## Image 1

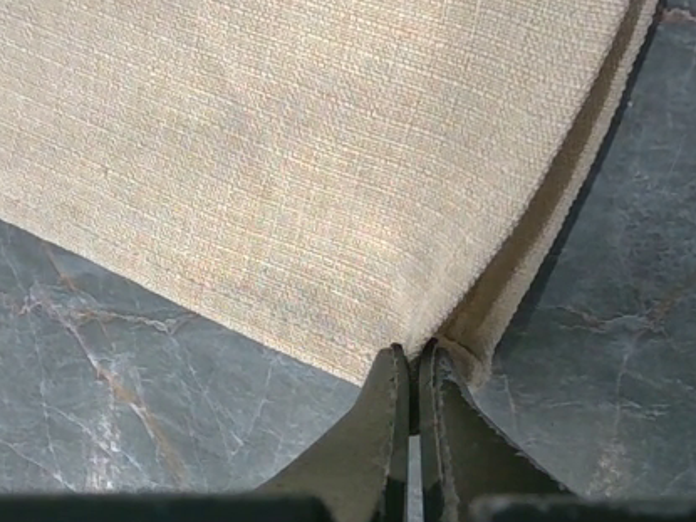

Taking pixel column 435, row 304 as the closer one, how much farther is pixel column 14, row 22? 1.2 inches
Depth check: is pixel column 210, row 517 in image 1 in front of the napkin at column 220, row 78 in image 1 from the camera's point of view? yes
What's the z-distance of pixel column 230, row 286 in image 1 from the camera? 7.0 inches
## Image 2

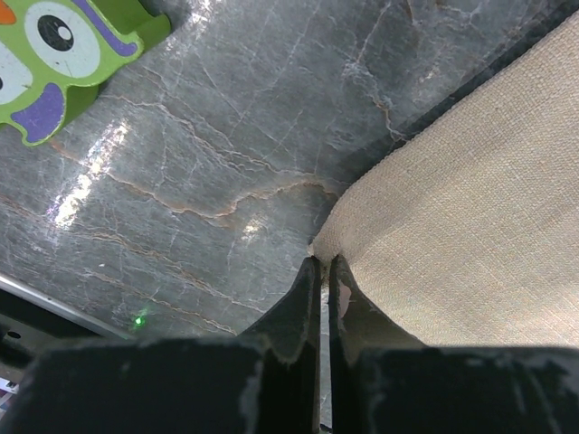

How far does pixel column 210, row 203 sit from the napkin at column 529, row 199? 4.5 inches
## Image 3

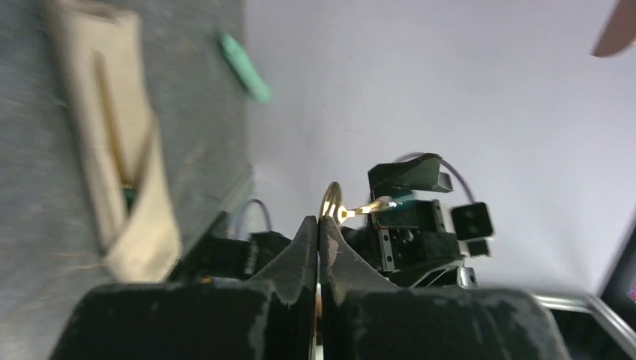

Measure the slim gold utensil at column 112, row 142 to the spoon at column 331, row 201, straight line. 8.3 inches
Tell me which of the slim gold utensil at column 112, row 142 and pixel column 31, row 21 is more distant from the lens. the slim gold utensil at column 112, row 142
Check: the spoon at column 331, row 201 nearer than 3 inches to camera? no
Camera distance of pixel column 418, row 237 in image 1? 6.1 inches
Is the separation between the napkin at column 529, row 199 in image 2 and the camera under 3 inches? no
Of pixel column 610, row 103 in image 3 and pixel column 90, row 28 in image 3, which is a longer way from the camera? pixel column 610, row 103 in image 3
